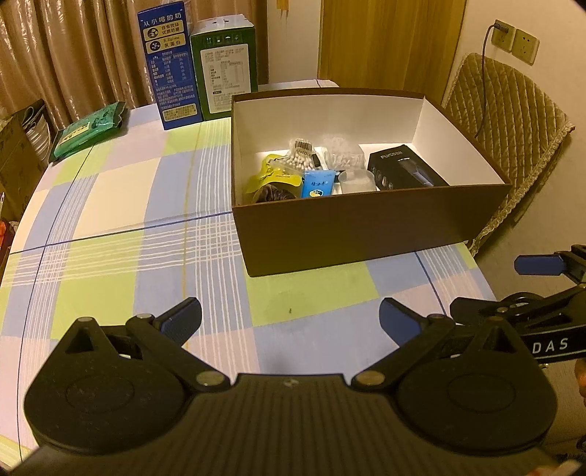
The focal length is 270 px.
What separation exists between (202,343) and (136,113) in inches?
24.95

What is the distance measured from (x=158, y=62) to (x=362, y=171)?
1.412 ft

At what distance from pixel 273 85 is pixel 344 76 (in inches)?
8.44

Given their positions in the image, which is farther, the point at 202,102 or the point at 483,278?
the point at 202,102

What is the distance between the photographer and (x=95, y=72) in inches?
39.17

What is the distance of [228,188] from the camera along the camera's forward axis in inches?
16.07

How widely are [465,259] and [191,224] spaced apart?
1.278ft

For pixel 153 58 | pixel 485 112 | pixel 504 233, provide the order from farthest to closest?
pixel 504 233 → pixel 485 112 → pixel 153 58

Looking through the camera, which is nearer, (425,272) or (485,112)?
(425,272)

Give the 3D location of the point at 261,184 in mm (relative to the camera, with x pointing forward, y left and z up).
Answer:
(377, 41, 69)

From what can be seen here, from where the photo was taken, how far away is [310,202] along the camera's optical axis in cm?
23.0

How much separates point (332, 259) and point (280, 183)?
0.409 feet

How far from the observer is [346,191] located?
1.301ft

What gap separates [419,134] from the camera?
0.45 m

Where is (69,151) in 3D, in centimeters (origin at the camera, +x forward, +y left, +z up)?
(48.1, 54.0, 20.4)

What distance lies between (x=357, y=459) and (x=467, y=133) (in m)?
0.43

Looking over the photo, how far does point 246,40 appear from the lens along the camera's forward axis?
0.41 meters

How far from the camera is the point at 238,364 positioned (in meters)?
0.25

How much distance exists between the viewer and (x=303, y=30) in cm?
68.5

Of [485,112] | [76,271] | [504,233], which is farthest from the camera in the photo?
[504,233]

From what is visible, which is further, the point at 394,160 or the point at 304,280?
the point at 394,160

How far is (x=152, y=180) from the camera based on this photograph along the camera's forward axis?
1.387 ft

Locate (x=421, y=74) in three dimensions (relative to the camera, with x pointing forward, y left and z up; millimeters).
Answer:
(716, -433, 529)
